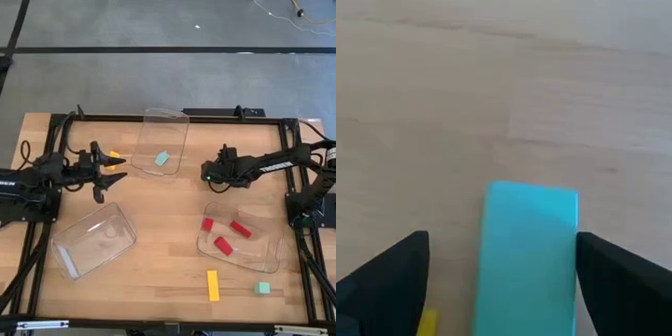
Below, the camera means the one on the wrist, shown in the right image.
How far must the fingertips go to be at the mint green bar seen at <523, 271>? 0.4 inches, roughly.
